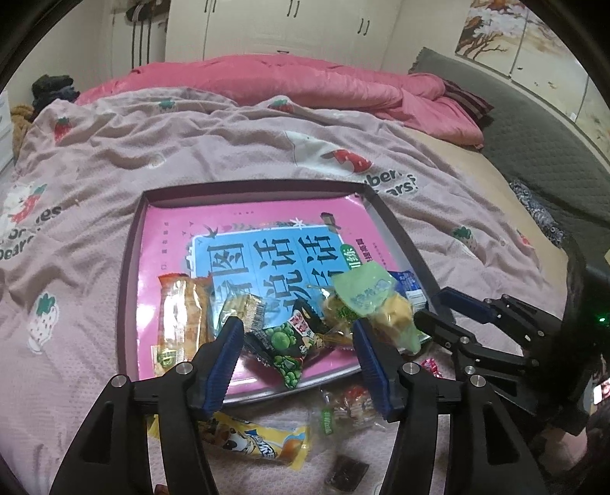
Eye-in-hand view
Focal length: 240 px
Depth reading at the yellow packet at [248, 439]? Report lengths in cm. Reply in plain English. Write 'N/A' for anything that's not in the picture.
I'd say 10.1 centimeters.

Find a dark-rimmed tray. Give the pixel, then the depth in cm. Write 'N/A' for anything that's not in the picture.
[131, 290], 16.4 centimeters

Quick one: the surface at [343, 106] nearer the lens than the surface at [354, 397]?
nope

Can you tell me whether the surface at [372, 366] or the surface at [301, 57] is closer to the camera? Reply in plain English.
The surface at [372, 366].

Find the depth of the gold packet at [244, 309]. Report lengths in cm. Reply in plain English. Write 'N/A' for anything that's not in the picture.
17.1 centimeters, roughly.

